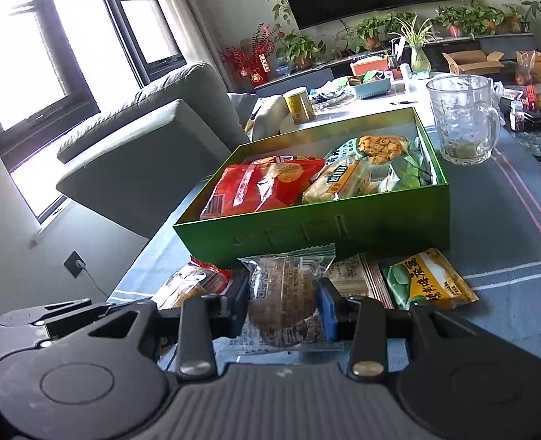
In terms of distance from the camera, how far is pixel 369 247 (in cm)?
24.6

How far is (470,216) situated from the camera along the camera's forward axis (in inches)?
9.36

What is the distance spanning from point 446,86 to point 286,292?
352mm

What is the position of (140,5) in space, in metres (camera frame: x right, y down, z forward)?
(-1.043, -1.666, 1.679)

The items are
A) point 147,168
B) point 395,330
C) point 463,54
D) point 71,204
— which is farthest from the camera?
point 463,54

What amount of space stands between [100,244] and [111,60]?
1.19 metres

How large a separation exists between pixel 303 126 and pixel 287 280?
2.974ft

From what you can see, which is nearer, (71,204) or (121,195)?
(121,195)

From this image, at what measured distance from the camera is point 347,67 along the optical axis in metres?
2.07

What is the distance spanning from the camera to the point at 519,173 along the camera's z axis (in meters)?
0.24

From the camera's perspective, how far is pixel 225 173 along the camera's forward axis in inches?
12.80

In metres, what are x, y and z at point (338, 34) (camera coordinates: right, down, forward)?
(0.564, -1.574, 2.083)

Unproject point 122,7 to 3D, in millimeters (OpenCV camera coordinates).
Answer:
(-1061, -1478, 1465)

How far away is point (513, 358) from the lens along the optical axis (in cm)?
4.6

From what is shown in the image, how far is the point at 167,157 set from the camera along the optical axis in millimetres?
645

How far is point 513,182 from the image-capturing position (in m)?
0.24

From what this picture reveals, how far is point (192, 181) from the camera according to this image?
2.412 ft

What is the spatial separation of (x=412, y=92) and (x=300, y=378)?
3.518 feet

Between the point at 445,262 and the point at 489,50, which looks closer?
the point at 445,262

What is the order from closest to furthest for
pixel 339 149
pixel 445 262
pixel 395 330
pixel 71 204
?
pixel 395 330
pixel 445 262
pixel 339 149
pixel 71 204

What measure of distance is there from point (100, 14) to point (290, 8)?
1514mm

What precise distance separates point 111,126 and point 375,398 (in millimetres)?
811

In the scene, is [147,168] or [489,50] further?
[489,50]
